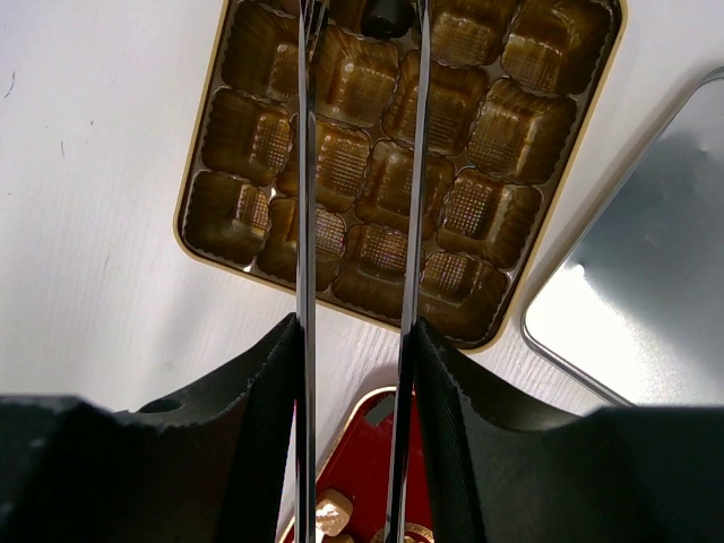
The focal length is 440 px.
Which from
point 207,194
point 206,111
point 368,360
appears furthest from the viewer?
point 368,360

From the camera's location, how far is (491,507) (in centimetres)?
6.1

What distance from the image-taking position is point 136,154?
0.290 meters

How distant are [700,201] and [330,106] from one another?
0.216 metres

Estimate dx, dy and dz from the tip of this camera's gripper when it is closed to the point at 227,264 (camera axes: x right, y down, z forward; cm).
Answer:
(-6.9, -2.2, 8.5)

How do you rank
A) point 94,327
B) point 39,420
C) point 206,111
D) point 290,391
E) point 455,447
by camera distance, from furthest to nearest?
point 94,327 → point 206,111 → point 290,391 → point 455,447 → point 39,420

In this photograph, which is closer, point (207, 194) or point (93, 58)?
point (207, 194)

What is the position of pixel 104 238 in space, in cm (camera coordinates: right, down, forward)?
(-17.8, -2.3, 30.3)

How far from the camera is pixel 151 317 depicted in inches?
12.11

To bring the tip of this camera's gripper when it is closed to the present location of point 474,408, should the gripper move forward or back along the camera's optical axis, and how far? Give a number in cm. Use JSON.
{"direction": "back", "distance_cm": 7.4}

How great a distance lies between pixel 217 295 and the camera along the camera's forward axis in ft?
0.976

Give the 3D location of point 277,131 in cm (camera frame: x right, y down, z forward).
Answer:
(-5.1, -8.3, 26.3)

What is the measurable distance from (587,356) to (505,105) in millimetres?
157

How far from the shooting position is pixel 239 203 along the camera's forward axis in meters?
0.275

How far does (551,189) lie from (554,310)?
0.090 m

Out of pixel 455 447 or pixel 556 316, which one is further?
pixel 556 316

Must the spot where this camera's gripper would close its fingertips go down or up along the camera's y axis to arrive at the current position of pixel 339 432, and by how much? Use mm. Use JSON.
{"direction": "down", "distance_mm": 91}

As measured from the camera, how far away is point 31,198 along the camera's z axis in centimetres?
30.6

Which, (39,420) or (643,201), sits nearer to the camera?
(39,420)

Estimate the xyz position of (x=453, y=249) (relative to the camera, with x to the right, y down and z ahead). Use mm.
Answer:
(52, -13, 258)

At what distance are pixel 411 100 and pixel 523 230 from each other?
96 millimetres

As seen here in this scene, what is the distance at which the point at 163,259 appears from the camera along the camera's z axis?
0.299 m

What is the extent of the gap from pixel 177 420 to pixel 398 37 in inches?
8.84

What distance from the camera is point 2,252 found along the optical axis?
31.6 cm

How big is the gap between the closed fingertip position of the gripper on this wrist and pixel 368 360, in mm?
146

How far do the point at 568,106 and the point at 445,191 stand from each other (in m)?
0.076

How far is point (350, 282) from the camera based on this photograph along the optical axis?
251mm
